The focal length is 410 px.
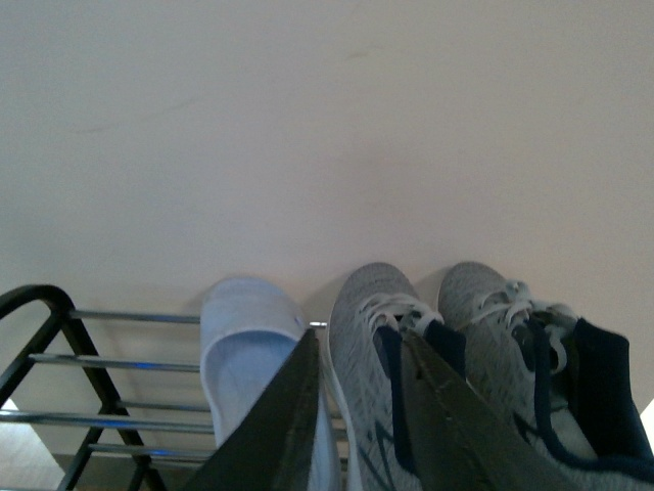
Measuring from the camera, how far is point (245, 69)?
0.317 metres

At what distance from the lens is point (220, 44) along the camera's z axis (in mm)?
308

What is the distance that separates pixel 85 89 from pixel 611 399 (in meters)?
0.434

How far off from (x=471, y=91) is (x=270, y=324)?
0.245 m

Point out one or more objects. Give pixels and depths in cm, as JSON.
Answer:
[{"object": "shoe rack", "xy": [61, 360], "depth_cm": 38.9}]

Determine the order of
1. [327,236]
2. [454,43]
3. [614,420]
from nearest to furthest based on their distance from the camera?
[614,420], [454,43], [327,236]

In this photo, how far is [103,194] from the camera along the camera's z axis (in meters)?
0.381

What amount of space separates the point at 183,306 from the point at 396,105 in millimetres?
307

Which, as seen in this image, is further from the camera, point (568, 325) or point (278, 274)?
point (278, 274)

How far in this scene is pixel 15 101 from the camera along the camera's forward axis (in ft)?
1.104

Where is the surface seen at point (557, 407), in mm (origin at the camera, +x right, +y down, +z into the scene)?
(154, 106, 271)

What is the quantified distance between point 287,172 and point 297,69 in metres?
0.087

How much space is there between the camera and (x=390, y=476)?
20.7cm

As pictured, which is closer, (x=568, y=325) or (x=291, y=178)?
(x=568, y=325)

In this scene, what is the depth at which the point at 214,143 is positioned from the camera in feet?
1.152

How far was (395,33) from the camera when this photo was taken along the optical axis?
11.84 inches

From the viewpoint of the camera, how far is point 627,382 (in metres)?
0.232

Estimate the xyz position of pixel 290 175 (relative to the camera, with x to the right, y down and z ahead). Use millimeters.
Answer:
(-33, -67, 365)
